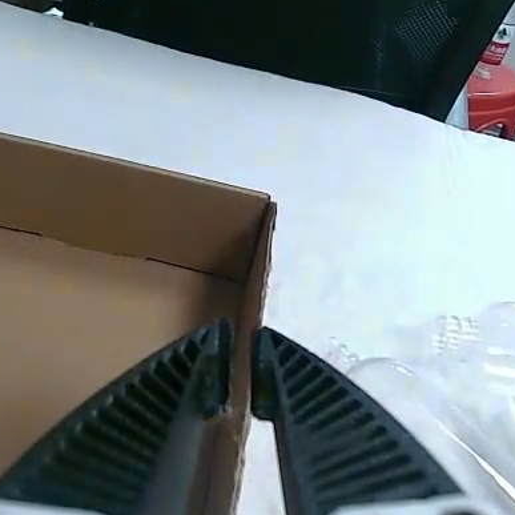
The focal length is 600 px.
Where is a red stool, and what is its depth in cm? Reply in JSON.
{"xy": [497, 85], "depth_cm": 132.4}
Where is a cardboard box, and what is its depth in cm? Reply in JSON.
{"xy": [8, 270], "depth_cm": 26.0}
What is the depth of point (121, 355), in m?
0.241
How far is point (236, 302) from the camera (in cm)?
27.4
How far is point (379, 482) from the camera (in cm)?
8.6
